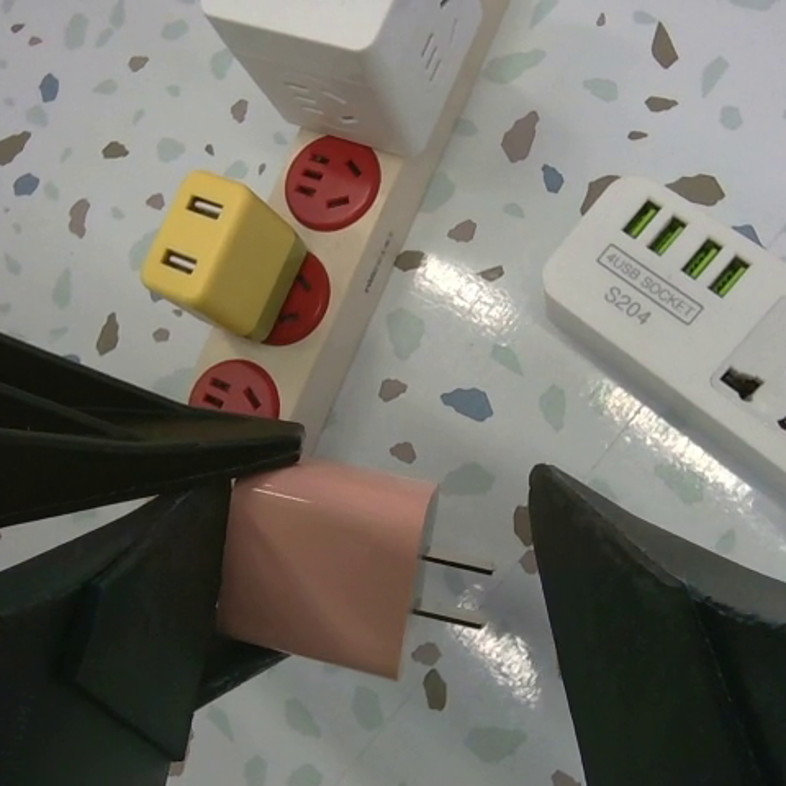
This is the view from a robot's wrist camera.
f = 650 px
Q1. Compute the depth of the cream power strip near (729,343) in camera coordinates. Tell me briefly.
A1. Approximately 18.6 centimeters.

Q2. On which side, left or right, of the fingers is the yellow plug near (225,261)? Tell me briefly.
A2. Left!

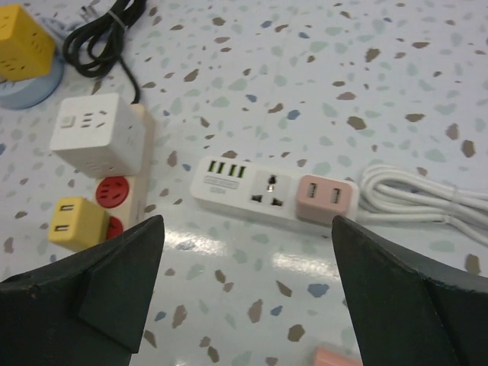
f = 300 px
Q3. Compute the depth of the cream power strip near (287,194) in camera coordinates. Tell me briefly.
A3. Approximately 27.8 centimeters.

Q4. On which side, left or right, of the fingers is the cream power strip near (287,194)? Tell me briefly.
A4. Right!

